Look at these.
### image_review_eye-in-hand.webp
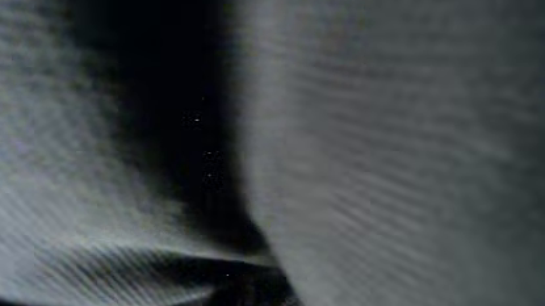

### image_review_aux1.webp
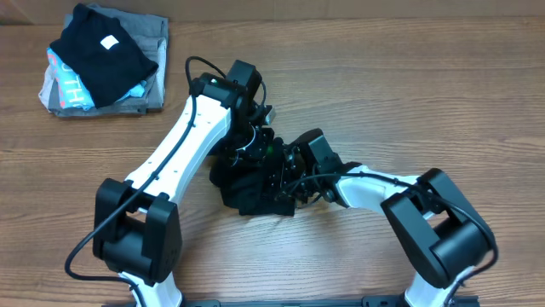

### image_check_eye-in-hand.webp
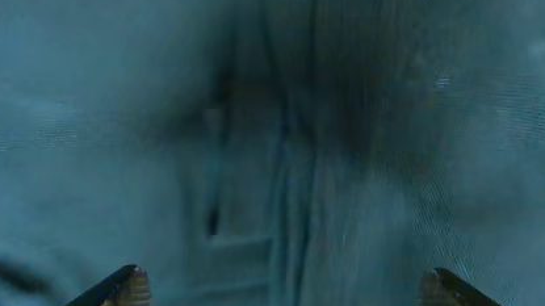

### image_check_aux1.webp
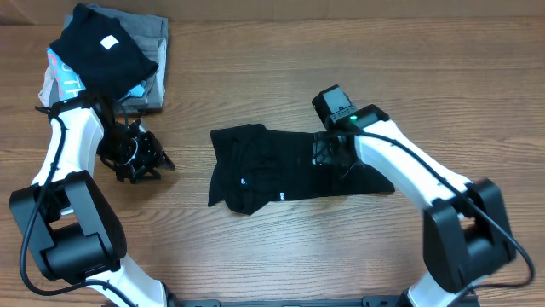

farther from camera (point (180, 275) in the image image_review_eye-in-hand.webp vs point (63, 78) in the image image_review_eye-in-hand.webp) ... Point (180, 275) in the image image_review_eye-in-hand.webp.
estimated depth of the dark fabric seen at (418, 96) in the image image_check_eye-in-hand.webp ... 14 centimeters.
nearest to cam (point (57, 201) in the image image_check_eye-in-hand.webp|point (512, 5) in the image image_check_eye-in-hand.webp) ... Point (512, 5) in the image image_check_eye-in-hand.webp.
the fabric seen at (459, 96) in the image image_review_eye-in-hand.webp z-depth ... 4 centimeters.
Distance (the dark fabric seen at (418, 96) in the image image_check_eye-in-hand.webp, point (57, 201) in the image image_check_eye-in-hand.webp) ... 13 centimeters.
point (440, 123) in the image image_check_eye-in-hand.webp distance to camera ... 14 centimeters.
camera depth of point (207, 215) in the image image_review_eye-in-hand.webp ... 7 centimeters.
